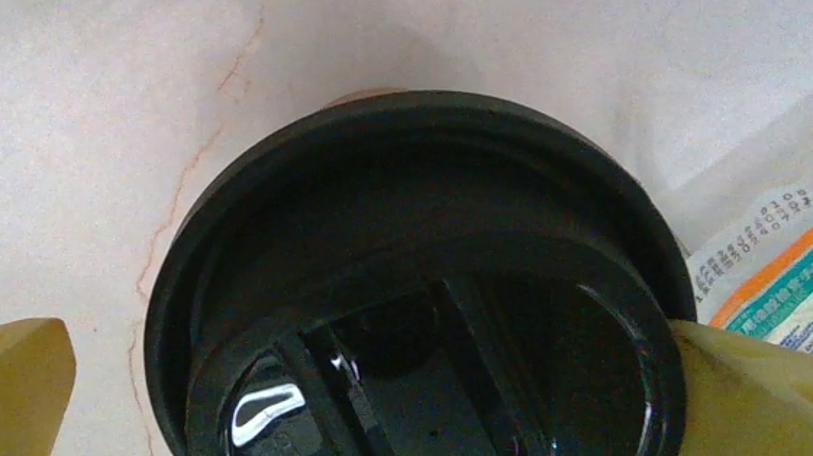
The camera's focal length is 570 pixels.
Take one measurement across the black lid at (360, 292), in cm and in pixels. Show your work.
True size: about 8.9 cm
Endpoints: (154, 292), (691, 292)
Apparent size = 691 - 154 = 537 px
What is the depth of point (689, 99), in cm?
17.3
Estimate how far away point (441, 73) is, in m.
0.170
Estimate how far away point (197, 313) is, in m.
0.092
